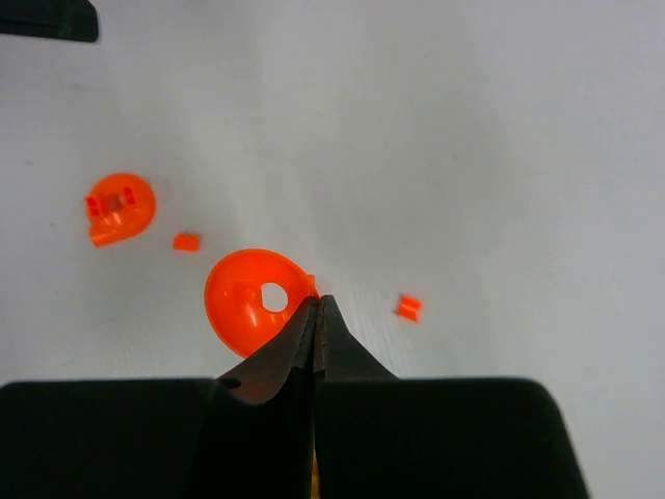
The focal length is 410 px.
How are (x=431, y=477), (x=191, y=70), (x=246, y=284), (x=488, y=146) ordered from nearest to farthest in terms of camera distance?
(x=431, y=477)
(x=246, y=284)
(x=191, y=70)
(x=488, y=146)

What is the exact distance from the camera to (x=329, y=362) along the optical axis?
8.6 centimetres

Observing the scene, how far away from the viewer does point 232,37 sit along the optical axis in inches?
12.30

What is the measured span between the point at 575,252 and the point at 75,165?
39.3cm

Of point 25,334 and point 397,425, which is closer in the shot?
point 397,425

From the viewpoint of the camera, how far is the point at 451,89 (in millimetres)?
335

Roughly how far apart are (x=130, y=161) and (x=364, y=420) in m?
0.313

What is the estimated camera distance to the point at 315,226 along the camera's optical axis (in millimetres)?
310

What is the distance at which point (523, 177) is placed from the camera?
1.109 ft

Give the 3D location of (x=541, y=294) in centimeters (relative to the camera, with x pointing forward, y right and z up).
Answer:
(33.2, 16.8, -3.4)

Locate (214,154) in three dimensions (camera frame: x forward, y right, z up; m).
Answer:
(0.304, -0.089, 0.073)

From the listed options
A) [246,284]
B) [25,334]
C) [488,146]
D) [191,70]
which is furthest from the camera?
[488,146]

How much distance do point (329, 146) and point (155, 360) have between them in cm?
20.2

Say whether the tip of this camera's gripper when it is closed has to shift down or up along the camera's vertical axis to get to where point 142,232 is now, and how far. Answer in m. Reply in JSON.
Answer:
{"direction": "up", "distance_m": 0.034}

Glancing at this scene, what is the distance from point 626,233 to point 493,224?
123 mm

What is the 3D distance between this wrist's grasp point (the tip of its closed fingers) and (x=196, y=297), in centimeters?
17.3

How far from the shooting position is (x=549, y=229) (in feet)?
1.108

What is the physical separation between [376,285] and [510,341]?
0.118 m

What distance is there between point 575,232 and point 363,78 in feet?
0.710

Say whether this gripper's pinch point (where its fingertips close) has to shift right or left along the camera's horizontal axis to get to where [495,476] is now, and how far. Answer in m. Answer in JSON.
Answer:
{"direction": "right", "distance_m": 0.017}

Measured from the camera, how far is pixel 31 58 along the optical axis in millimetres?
291

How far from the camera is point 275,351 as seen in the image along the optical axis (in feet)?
0.304

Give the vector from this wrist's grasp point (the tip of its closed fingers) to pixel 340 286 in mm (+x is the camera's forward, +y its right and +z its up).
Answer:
(160, 9, -6)

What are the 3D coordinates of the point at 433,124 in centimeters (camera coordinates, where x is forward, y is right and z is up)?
(33.0, 8.0, 10.3)

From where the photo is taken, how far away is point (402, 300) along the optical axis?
1.021ft

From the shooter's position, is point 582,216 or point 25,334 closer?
point 25,334

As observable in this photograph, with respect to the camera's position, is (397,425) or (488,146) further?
(488,146)
